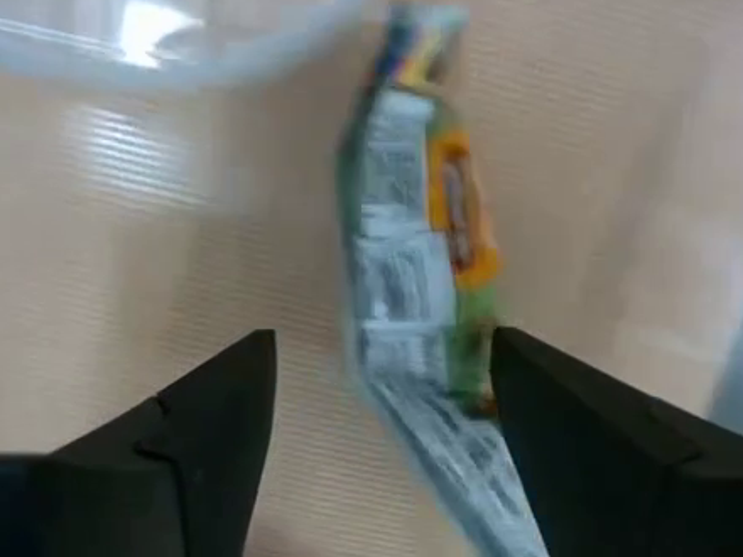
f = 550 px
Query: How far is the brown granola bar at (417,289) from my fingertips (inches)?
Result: 0.6in, roughly.
